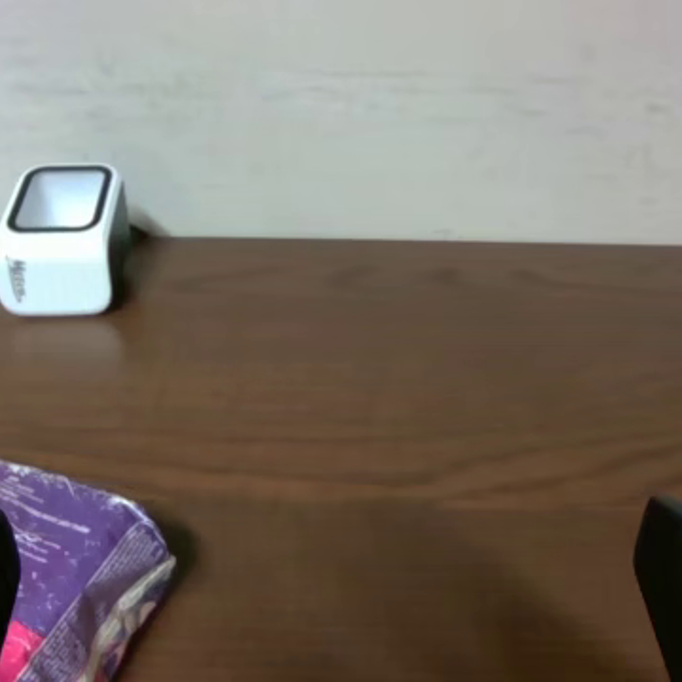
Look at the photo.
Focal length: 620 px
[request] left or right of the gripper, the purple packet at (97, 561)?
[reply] Pretty sure it's left.
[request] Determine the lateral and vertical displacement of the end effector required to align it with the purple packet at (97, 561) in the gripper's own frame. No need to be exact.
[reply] The gripper should go 3in to the left and 4in down.
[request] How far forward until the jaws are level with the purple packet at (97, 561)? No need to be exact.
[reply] Around 4in to go.
